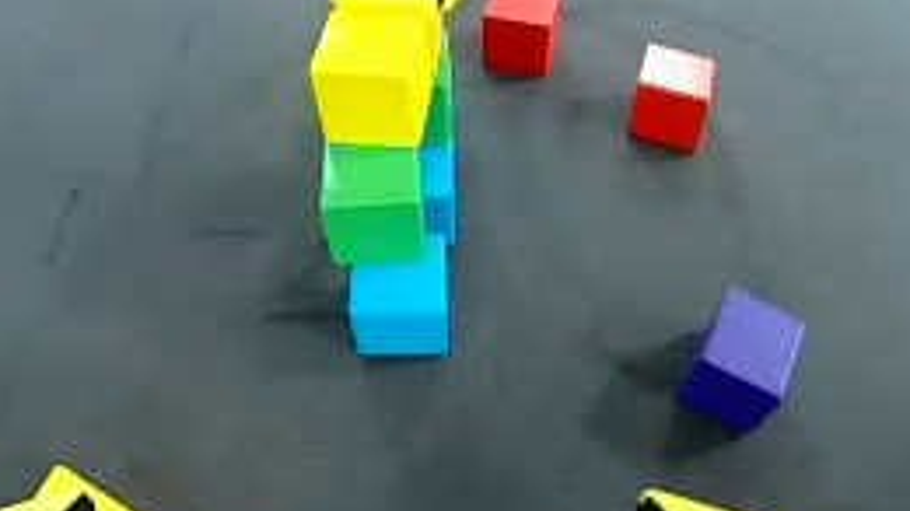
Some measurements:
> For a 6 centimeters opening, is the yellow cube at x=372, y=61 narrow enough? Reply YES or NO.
YES
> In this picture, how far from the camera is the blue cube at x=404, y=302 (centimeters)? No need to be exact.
The blue cube at x=404, y=302 sits about 23 centimeters away.
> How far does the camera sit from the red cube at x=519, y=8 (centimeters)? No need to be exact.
Estimated at 31 centimeters.
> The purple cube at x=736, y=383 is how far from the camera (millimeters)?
It's roughly 201 millimeters from the lens.
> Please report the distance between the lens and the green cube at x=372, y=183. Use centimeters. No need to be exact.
Estimated at 22 centimeters.
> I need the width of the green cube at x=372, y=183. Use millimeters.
30 millimeters, roughly.
